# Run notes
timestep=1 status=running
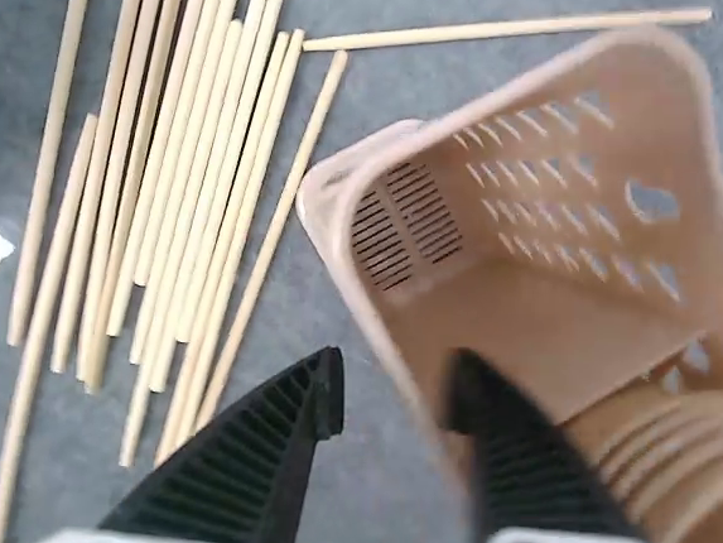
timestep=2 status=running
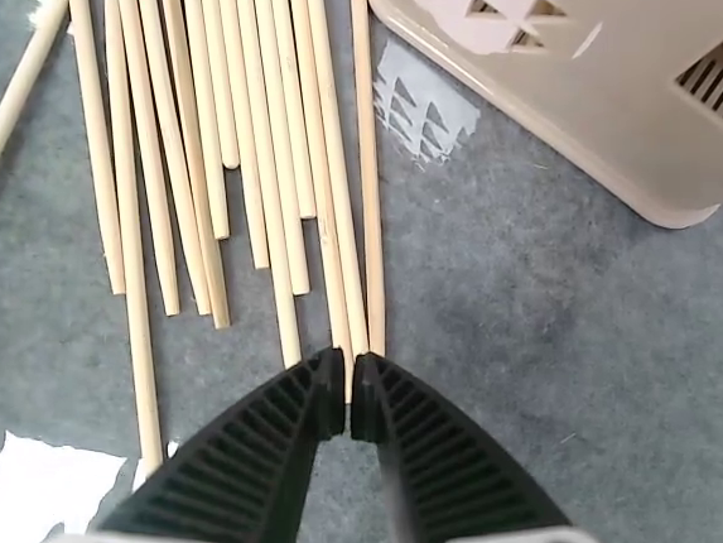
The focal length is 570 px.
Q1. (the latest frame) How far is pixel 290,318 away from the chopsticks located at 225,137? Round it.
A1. About 6 cm

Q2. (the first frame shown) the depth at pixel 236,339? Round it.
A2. About 26 cm

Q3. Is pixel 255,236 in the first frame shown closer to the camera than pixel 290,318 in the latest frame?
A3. No

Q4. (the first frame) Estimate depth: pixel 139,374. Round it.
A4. About 25 cm

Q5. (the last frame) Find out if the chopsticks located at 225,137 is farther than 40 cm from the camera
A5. No

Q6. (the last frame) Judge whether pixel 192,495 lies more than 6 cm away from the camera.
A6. Yes

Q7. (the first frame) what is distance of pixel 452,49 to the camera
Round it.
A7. About 25 cm

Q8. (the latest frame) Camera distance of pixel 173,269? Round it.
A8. About 18 cm

